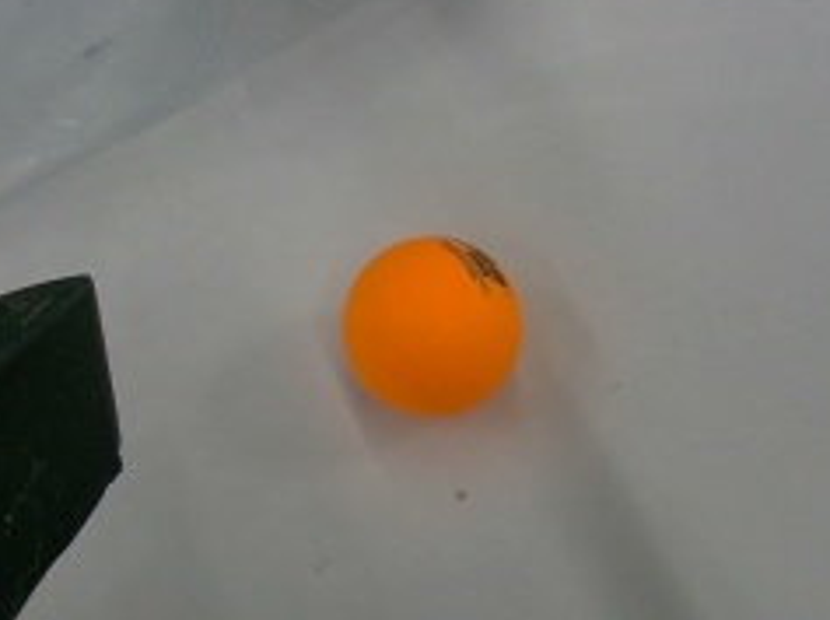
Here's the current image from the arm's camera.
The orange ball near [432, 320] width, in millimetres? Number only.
37
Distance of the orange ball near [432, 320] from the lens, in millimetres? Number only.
156
